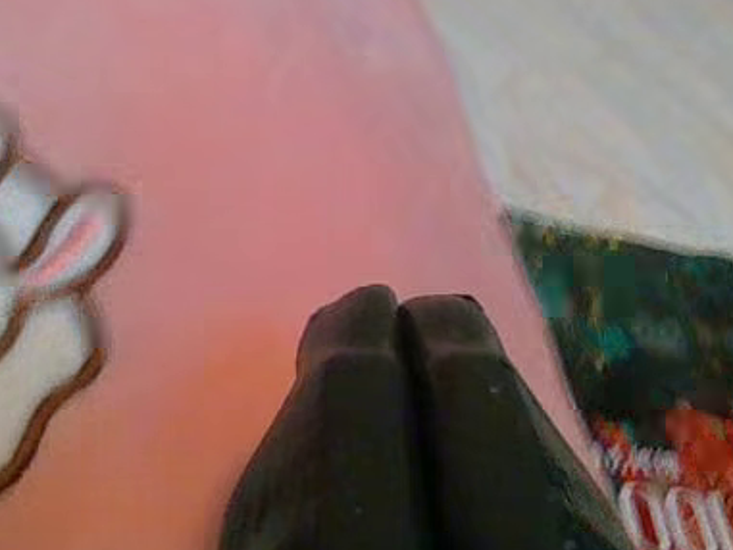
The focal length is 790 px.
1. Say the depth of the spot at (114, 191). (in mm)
about 140 mm
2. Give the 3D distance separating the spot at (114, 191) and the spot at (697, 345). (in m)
about 0.275 m
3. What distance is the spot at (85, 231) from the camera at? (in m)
about 0.133 m
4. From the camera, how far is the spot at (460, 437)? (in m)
about 0.068 m
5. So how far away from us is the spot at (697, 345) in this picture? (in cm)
about 33.8 cm
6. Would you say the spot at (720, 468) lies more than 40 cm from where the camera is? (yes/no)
no
